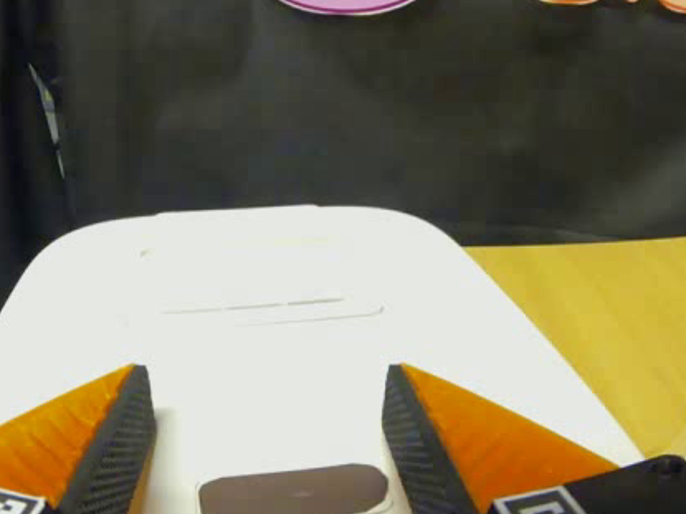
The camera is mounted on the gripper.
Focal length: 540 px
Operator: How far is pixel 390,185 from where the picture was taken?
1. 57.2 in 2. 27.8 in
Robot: 2
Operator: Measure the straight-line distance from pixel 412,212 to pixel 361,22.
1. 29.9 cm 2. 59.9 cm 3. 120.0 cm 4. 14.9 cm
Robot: 1
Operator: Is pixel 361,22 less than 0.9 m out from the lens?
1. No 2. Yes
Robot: 2
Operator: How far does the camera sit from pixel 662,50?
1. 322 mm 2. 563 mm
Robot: 2
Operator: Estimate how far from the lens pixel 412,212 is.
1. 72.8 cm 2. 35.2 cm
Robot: 1
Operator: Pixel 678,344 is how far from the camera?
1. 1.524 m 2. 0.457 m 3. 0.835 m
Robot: 2
